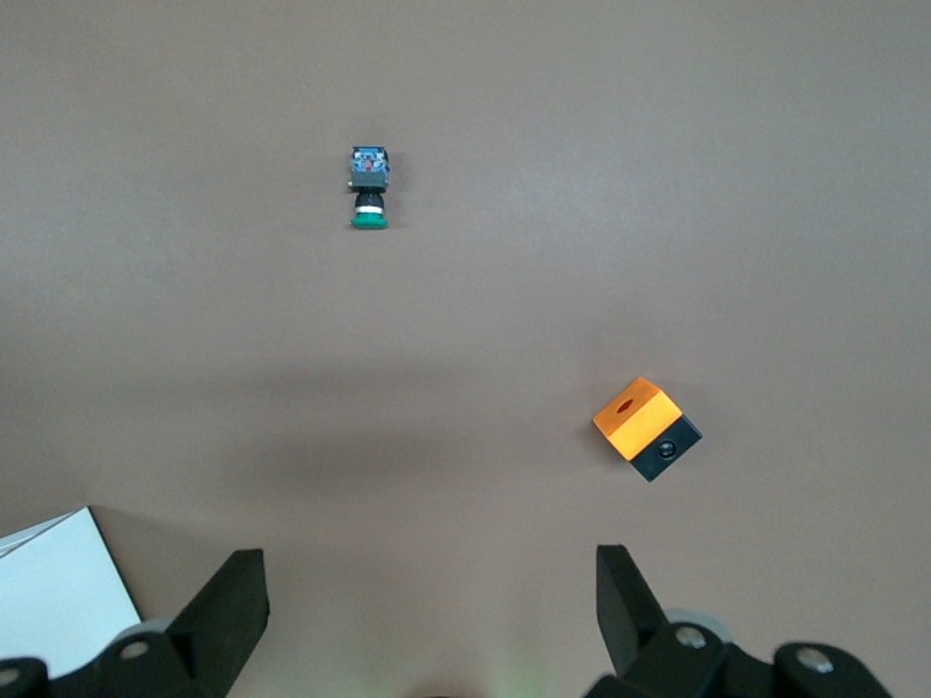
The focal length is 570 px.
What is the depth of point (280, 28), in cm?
57.1
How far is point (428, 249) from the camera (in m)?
0.604
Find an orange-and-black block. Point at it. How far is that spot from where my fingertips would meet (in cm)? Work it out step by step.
Where the fingertips would meet: at (432, 556), depth ≈ 16.4 cm
Orange-and-black block: at (645, 425), depth ≈ 55.4 cm
Forward = object depth - fingertip depth = 55.4 - 16.4 = 39.0 cm
Right of the fingertips ≈ 18.4 cm
Down from the fingertips ≈ 1.3 cm
Straight-line distance = √(forward² + right² + down²) = √(39.0² + 18.4² + 1.3²) = 43.1 cm
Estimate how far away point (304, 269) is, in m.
0.608
